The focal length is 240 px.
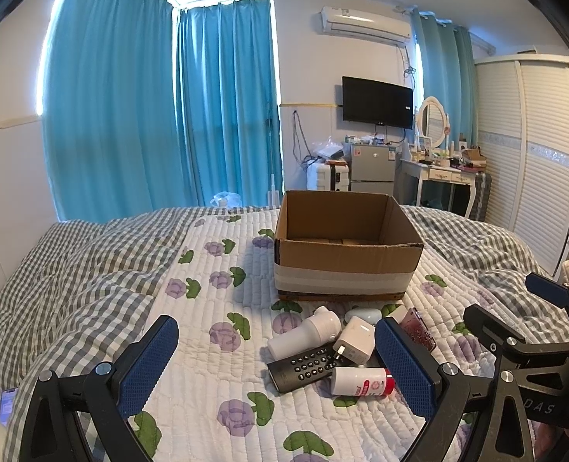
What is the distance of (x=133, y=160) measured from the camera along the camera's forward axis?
47.95 inches

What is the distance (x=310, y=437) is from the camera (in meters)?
0.169

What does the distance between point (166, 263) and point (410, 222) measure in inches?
16.74

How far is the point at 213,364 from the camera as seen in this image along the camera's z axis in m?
0.248

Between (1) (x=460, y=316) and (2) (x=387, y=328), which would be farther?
(1) (x=460, y=316)

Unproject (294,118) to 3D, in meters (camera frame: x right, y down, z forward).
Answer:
(0.101, -1.024, 2.006)

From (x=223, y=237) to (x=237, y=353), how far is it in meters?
0.289

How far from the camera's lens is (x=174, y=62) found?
64.89 inches

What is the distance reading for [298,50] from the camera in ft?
5.715

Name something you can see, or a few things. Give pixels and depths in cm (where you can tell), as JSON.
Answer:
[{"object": "white bottle", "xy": [305, 332], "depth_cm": 28.3}, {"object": "white charger", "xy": [357, 339], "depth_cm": 27.1}, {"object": "red cap", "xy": [389, 382]}, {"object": "floral quilt", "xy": [215, 372], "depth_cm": 24.0}, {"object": "phone", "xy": [7, 405]}, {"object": "open cardboard box", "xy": [347, 256], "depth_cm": 30.8}]

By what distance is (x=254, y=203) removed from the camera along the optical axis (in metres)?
2.345

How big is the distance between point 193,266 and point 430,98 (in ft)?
8.271

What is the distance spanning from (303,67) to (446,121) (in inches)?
59.50

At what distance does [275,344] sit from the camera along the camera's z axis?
0.273 m

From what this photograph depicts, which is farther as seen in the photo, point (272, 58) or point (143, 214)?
point (272, 58)

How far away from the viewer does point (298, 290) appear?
0.347 meters

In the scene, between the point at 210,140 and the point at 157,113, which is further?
the point at 210,140

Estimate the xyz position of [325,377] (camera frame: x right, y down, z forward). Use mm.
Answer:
(52, 178, 252)
